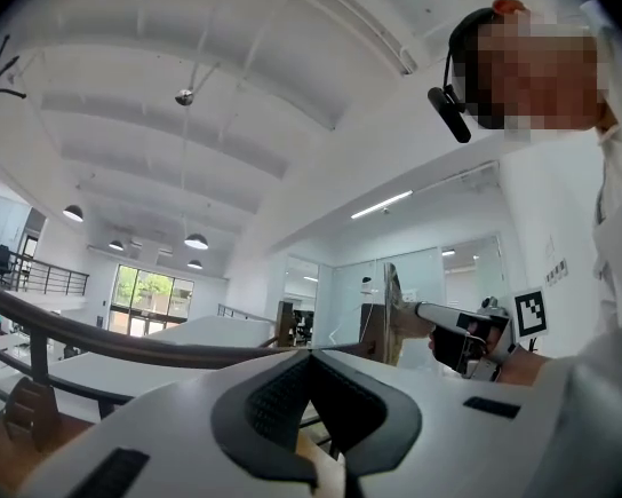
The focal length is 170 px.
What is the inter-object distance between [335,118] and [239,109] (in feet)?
4.472

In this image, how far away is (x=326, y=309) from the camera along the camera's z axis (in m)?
3.832

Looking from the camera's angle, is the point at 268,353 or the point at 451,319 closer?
the point at 451,319

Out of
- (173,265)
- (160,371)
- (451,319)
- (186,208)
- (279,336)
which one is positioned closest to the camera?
(451,319)

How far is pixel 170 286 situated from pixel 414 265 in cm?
705.0

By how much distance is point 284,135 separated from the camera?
8.201 feet

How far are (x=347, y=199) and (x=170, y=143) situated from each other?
10.648 ft

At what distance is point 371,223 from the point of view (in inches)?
142.67

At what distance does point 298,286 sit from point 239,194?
3964 millimetres

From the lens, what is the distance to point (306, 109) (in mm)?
1953

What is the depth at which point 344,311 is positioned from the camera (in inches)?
142.21

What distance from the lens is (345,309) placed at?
11.820ft

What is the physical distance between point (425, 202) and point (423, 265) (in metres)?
1.149

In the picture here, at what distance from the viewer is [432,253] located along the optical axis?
8.479 feet

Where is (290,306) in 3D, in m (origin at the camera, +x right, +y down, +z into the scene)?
(-0.262, 0.748, 2.167)

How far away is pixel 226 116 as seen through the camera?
211.9 cm

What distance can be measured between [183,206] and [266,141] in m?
2.890

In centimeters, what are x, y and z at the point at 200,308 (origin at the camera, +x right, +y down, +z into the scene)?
(-384.9, 201.9, 517.3)

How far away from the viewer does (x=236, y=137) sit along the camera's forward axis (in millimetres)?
2518

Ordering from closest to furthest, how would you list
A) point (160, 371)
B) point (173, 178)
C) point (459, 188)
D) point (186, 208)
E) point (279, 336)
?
1. point (160, 371)
2. point (279, 336)
3. point (459, 188)
4. point (173, 178)
5. point (186, 208)

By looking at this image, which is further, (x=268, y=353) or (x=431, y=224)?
(x=431, y=224)

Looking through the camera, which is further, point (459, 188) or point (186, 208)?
point (186, 208)

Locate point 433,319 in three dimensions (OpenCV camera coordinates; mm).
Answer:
(168, 93, 195)
